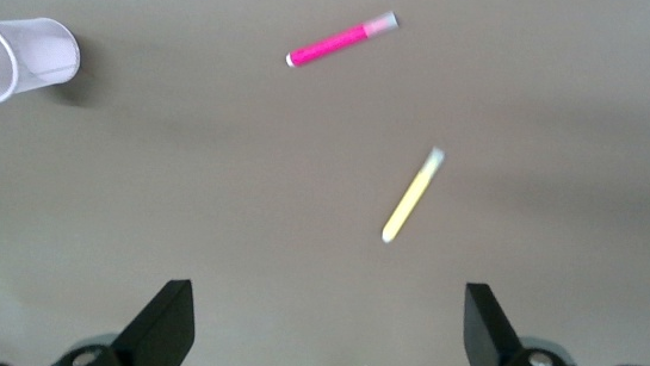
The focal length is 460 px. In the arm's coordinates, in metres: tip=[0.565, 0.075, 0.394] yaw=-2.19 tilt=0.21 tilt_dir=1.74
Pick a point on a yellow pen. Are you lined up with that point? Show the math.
Yellow pen: at (434, 160)
Going straight down, the gripper lands at: (401, 91)
Offset right in the picture ~ 0.041 m
Offset up in the picture ~ -0.081 m
Picture right, in the arm's axes = (cos(yaw), sin(yaw)) = (cos(-2.19), sin(-2.19)) = (-0.580, -0.814)
Picture up, in the arm's axes = (-sin(yaw), cos(yaw)) = (0.814, -0.580)
Move = offset right * picture right + offset up * picture up = 0.041 * (-0.580, -0.814) + (-0.081) * (0.814, -0.580) = (-0.090, 0.014) m
New position = tip + move = (0.565, 0.075) + (-0.090, 0.014) = (0.475, 0.089) m
Distance to move = sqrt((-0.090)**2 + 0.014**2) = 0.091 m
Lined up (within 0.02 m)? 0.091 >= 0.02, so no
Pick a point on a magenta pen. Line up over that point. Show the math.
Magenta pen: at (387, 23)
Going straight down, the gripper lands at: (401, 91)
Offset right in the picture ~ -0.017 m
Offset up in the picture ~ 0.077 m
Picture right, in the arm's axes = (cos(yaw), sin(yaw)) = (cos(-2.19), sin(-2.19)) = (-0.580, -0.814)
Picture up, in the arm's axes = (-sin(yaw), cos(yaw)) = (0.814, -0.580)
Move = offset right * picture right + offset up * picture up = -0.017 * (-0.580, -0.814) + 0.077 * (0.814, -0.580) = (0.073, -0.031) m
New position = tip + move = (0.565, 0.075) + (0.073, -0.031) = (0.638, 0.044) m
Distance to move = sqrt(0.073**2 + (-0.031)**2) = 0.079 m
Lined up before moving (within 0.02 m)? 0.079 >= 0.02, so no
